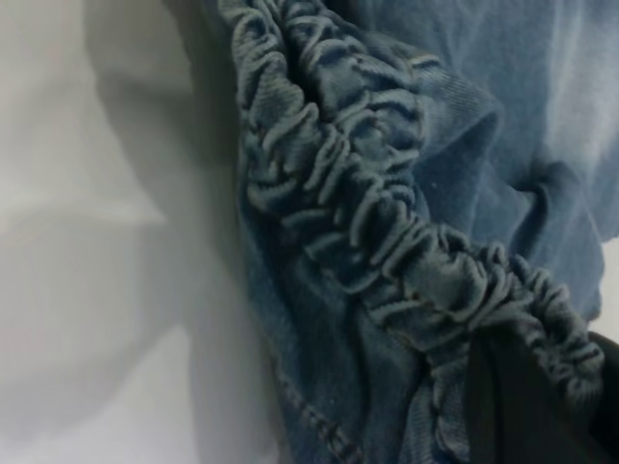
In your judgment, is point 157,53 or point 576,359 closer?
point 576,359

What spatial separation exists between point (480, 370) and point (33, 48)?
141mm

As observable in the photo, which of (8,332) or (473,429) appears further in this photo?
(8,332)

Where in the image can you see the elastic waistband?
(359, 213)

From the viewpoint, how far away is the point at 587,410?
0.103 meters

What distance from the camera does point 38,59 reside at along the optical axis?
164 millimetres

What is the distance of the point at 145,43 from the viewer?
18.5cm

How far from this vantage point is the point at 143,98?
0.187 metres

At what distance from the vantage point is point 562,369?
111 millimetres

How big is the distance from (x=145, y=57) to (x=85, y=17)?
0.067 feet

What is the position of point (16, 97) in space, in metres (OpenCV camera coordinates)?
(-0.081, -0.038, 0.161)

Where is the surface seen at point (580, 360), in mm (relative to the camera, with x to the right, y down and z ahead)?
(48, 22, 109)

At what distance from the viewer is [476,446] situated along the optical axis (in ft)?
0.380

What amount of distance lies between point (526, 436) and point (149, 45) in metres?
0.157

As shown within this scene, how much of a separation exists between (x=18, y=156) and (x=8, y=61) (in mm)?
25

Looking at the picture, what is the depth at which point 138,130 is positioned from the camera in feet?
0.615

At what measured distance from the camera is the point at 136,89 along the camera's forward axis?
185 millimetres
